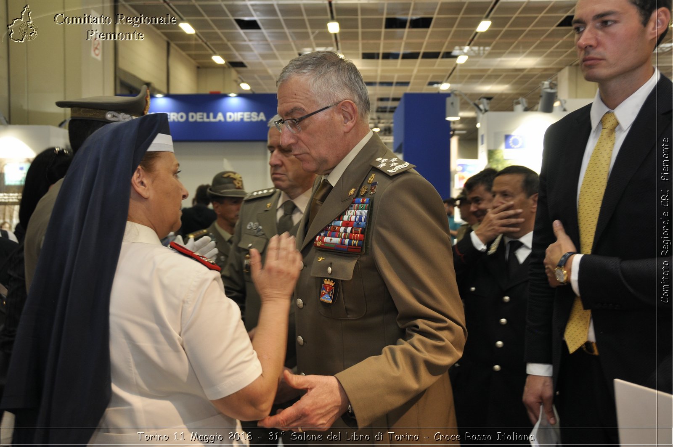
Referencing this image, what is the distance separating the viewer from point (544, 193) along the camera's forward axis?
1.73 meters

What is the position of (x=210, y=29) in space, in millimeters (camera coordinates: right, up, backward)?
(-2616, 4027, -10516)

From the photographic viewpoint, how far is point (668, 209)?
131 cm

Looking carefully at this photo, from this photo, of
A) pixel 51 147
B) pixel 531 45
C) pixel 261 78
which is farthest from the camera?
pixel 261 78

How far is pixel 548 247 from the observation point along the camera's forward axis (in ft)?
5.18

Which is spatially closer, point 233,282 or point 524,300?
point 524,300

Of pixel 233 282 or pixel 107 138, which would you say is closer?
pixel 107 138

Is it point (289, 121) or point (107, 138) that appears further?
point (289, 121)

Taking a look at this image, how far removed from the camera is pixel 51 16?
5.36m

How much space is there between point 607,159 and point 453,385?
4.75 ft

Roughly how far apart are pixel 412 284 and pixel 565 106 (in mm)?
8071

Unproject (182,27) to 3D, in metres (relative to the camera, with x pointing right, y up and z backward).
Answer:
(-3.20, 4.06, -10.52)

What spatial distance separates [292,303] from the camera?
222 centimetres

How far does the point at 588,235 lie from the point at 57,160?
203cm

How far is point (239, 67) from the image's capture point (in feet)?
44.2

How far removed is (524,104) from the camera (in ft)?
26.7

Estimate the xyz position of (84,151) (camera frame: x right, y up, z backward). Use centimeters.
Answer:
(-65, 19, -130)

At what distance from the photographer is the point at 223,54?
12.4 m

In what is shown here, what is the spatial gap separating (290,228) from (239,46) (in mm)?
9886

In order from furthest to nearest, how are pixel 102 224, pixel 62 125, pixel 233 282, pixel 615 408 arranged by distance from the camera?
pixel 62 125 > pixel 233 282 > pixel 615 408 > pixel 102 224

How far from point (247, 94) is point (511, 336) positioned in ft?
24.3

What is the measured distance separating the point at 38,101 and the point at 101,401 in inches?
247

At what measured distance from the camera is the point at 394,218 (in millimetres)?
1409
